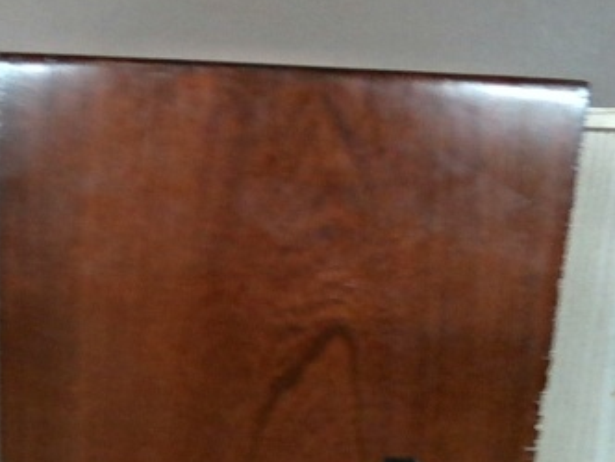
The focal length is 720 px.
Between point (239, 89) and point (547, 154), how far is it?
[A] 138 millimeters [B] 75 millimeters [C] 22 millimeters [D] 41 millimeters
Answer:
[A] 138 millimeters
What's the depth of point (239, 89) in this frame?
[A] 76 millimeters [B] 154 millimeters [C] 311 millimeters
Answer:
[C] 311 millimeters
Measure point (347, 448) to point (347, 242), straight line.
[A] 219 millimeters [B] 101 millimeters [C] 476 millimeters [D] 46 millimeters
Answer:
[B] 101 millimeters
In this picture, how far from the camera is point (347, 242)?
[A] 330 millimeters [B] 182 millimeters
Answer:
[A] 330 millimeters
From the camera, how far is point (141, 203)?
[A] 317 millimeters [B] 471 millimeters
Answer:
[A] 317 millimeters
